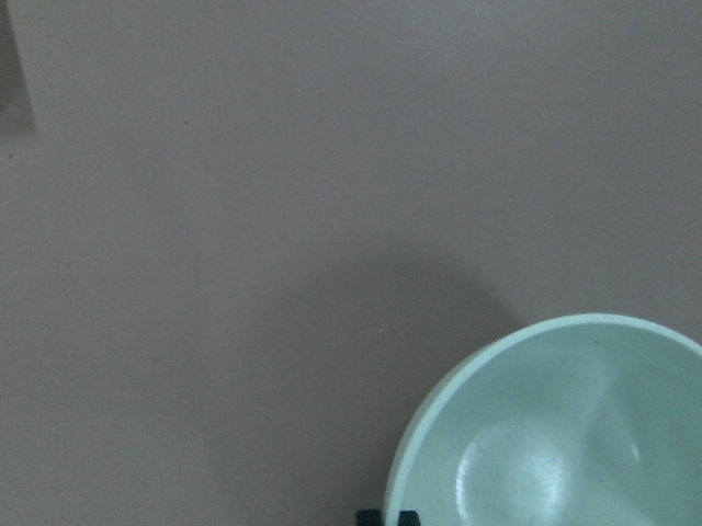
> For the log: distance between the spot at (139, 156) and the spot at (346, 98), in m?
0.087 m.
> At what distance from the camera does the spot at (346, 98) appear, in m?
0.214 m.
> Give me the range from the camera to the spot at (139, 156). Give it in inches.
8.0 in.
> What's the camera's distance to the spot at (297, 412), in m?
0.208 m.
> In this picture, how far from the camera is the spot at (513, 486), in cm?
20.0 cm.
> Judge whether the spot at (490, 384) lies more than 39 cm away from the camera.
Nope.
